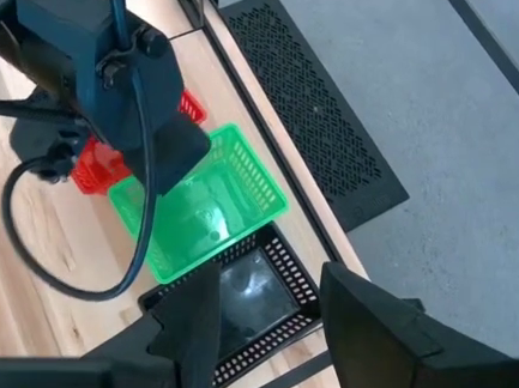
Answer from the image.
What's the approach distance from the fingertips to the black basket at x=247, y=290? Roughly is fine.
About 0.29 m

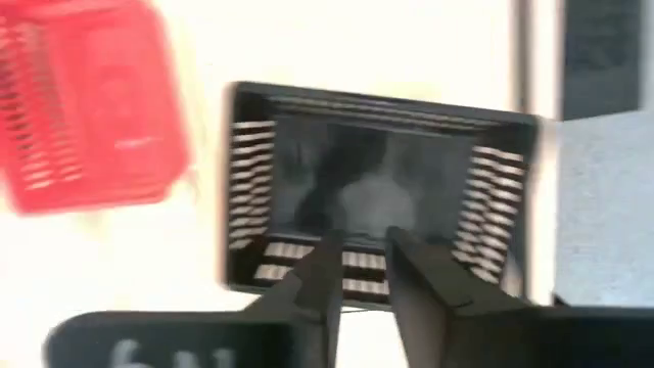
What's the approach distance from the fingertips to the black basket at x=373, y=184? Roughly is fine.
About 0.14 m

